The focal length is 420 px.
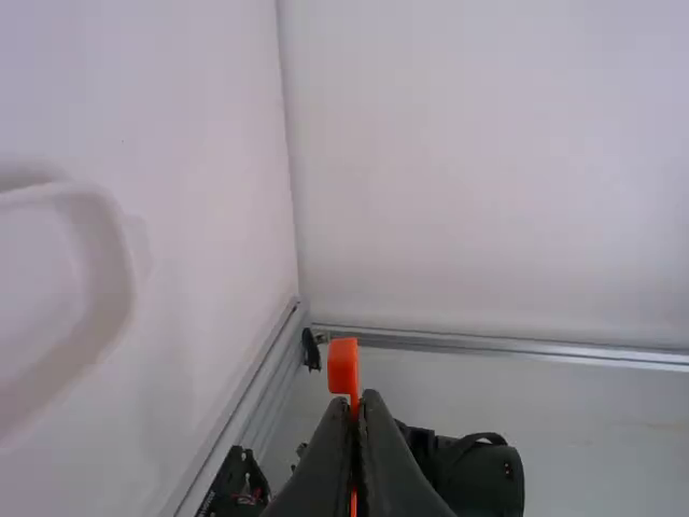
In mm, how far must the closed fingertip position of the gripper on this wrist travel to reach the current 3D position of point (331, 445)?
27

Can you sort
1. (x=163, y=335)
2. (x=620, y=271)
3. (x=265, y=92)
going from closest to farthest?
(x=163, y=335) → (x=265, y=92) → (x=620, y=271)

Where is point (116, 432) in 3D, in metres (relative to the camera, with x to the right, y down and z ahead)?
(-0.231, 0.165, 0.405)

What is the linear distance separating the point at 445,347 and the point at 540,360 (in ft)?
0.69

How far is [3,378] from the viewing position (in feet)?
0.94

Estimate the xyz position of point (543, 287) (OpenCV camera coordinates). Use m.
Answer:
(0.415, 0.053, 0.918)

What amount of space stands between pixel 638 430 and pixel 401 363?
596mm

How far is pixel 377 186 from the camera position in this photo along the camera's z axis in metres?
0.89

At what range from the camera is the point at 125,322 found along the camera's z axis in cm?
35.4

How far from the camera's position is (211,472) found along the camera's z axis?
548 millimetres

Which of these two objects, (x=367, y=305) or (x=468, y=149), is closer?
(x=468, y=149)

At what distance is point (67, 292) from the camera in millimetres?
336

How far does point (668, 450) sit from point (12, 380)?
1299 millimetres

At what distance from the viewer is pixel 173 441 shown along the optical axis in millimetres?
503

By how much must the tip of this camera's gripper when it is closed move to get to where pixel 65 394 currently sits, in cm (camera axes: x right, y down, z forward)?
(-20.5, 5.9, 20.0)

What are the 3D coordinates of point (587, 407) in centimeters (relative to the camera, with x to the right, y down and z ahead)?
(56.4, 35.1, 100.7)

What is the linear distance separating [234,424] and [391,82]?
2.172 feet

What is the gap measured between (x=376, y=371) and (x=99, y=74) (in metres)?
0.87

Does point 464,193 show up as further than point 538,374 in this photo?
No

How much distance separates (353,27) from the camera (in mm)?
775

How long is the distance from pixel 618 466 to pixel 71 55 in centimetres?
134.4

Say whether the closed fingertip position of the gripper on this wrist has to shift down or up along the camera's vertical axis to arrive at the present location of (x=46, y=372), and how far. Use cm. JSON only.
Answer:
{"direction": "down", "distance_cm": 4.7}

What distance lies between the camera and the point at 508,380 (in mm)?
1014

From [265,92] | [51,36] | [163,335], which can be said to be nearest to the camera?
[51,36]

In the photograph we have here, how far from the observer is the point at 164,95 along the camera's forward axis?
0.45 metres

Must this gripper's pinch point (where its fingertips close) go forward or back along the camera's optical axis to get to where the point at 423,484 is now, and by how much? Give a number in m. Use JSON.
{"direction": "back", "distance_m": 0.036}
